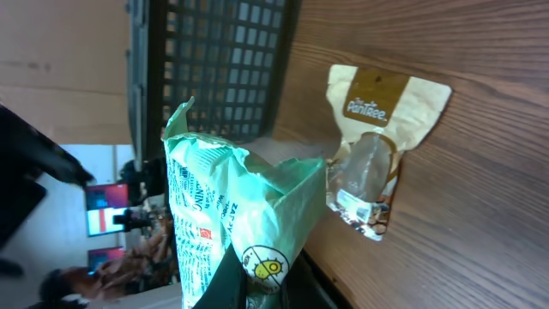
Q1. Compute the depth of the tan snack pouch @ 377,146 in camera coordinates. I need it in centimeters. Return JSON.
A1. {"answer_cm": 32.8}

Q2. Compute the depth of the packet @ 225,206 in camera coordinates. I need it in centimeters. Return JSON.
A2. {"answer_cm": 8.9}

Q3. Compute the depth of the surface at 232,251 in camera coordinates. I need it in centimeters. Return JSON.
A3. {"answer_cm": 8.3}

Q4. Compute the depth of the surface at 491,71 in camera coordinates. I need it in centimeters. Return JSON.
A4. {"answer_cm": 26.9}

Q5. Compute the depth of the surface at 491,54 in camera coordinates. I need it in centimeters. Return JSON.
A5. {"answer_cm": 27.0}

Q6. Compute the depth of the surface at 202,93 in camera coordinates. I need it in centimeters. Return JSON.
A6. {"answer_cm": 48.8}

